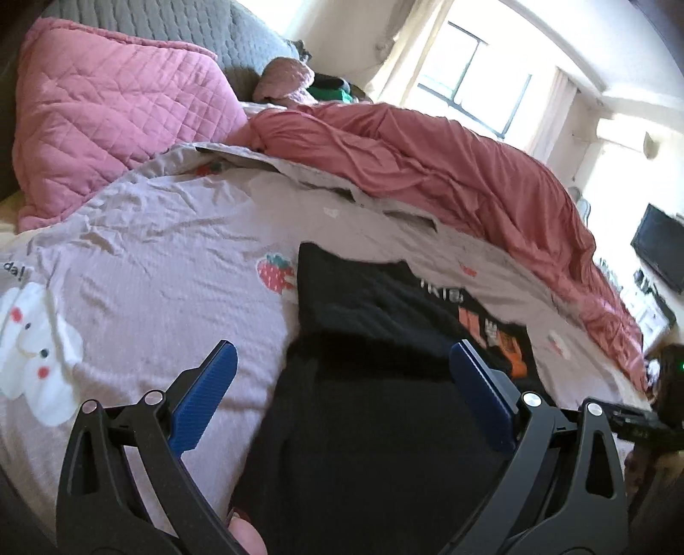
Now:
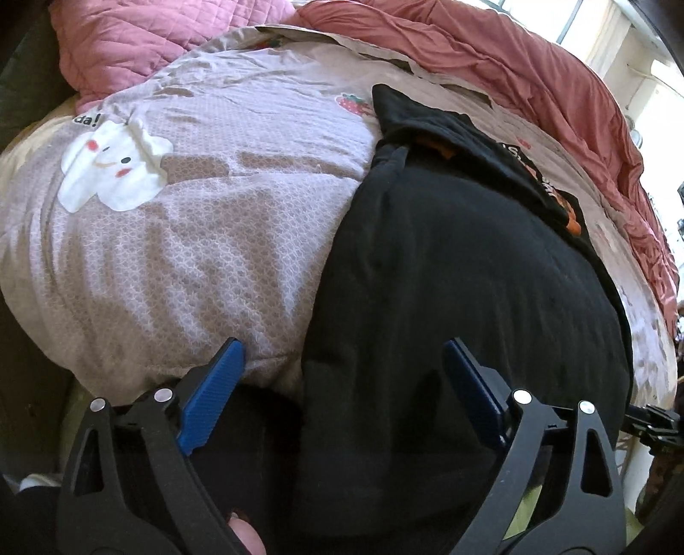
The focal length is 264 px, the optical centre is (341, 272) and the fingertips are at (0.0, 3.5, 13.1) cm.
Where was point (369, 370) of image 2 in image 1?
out of view
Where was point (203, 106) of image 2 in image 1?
[116, 280]
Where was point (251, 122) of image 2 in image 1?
[157, 318]
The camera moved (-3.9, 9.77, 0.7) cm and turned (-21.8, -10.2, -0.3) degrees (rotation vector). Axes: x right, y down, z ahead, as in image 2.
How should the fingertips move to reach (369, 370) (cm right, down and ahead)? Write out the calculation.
Match in image 1: out of view, so can't triangulate
Estimated depth ≈ 10.8 cm
Right of the camera ≈ 1.2 cm
Down from the camera ≈ 4.2 cm
Offset = (right, down, depth) - fingertips = (1.2, 4.2, 10.8) - (0.0, 3.5, 13.1) = (1.2, 0.7, -2.3) cm
Would the fingertips close on that exact spot? yes
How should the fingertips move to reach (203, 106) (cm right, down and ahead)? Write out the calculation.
Match in image 1: (116, 280)
Lens distortion: too large to triangulate
Estimated depth ≈ 19.7 cm
Right of the camera ≈ -13.8 cm
Down from the camera ≈ -16.6 cm
Offset = (right, down, depth) - fingertips = (-13.8, -16.6, 19.7) - (0.0, 3.5, 13.1) = (-13.8, -20.1, 6.6) cm
Would the fingertips close on that exact spot? no
